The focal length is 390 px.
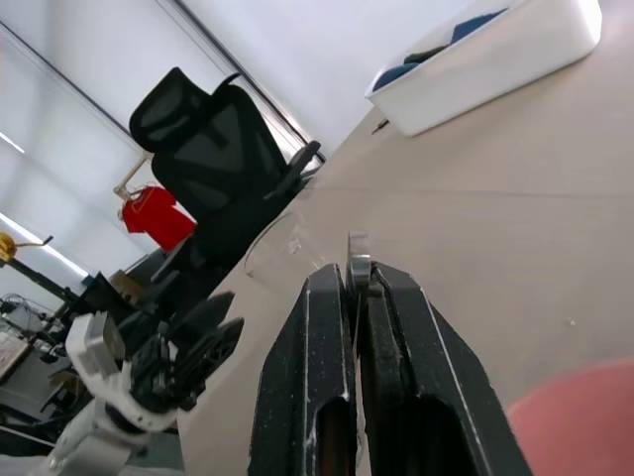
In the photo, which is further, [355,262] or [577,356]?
[577,356]

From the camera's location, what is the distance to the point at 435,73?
1.493 feet

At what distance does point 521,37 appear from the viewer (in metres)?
0.39

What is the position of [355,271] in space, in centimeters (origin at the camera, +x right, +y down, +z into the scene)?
(0.9, 0.7, 8.1)

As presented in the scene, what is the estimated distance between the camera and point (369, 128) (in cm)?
72.0

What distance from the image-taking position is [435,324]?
0.224 feet

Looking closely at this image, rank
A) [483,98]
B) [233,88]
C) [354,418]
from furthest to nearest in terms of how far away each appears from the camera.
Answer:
[233,88], [483,98], [354,418]

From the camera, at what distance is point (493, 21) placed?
0.39 metres

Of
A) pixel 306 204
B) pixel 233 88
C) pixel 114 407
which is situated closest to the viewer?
pixel 114 407

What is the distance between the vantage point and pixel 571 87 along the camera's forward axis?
1.175 feet

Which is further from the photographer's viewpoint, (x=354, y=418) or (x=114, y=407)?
(x=114, y=407)

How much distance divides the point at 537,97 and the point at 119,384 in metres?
0.46

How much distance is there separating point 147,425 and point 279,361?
0.30 m

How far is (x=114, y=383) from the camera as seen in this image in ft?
1.00

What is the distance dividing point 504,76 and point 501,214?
0.681ft

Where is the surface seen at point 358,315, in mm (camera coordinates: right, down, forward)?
(9, 16, 78)

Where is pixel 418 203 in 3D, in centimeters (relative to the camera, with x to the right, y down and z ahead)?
(11.0, -3.6, 40.5)

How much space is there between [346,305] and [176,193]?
125.9 cm

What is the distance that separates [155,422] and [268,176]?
0.90 meters

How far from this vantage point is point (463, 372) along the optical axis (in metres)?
0.06

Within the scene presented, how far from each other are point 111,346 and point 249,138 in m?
0.89

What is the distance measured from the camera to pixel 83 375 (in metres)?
0.30

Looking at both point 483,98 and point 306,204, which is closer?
point 483,98
